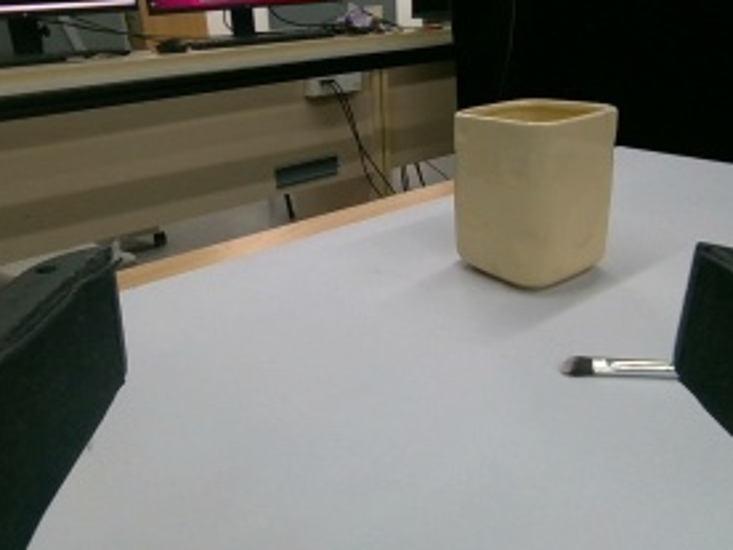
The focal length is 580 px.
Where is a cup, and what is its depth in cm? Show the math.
Pixel: (535, 144)
Opposite edges: (455, 192), (609, 192)
Size in the image = 609 - 455 = 154 px
True size ≈ 9.7 cm
Depth = focal length · true size / size in the image = 580 · 9.7 / 154 = 36.5 cm
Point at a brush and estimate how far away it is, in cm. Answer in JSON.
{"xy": [580, 367], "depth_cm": 28.8}
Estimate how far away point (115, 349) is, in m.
0.088
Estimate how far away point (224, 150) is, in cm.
155.1
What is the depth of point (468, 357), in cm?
30.9
